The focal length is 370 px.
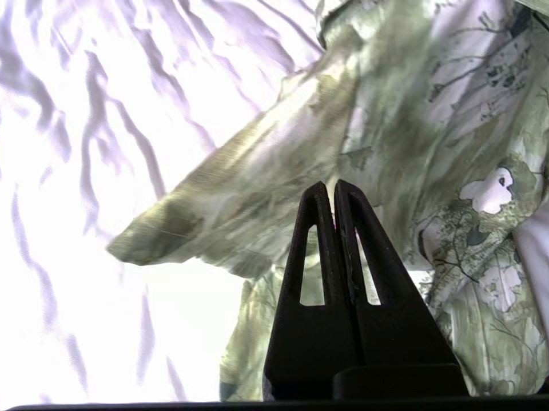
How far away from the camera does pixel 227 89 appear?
408 mm

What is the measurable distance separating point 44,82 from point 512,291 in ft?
1.735

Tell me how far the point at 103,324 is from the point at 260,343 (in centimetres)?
13.9

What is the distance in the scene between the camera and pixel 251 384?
11.90 inches

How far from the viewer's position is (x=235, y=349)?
0.312 metres

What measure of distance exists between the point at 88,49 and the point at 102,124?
94 millimetres

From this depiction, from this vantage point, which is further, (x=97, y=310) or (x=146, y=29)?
(x=146, y=29)

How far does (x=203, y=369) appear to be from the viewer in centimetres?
30.9

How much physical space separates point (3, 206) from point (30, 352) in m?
0.132

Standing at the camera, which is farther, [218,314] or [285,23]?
[285,23]

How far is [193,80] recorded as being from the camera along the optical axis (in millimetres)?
410

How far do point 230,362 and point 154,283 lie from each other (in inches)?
3.86

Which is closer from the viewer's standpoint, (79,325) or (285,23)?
(79,325)

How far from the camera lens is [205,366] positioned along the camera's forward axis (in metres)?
0.310

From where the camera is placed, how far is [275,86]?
411 mm

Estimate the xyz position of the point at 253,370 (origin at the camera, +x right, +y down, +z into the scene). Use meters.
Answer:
(-0.017, 0.138, 0.306)

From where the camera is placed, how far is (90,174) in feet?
1.218

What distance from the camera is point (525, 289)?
1.164ft

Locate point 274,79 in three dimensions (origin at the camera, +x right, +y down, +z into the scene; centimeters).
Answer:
(0.0, -14.0, 41.3)

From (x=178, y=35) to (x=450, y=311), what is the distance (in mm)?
412

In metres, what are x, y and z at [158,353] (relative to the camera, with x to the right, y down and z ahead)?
(-0.098, 0.125, 0.317)
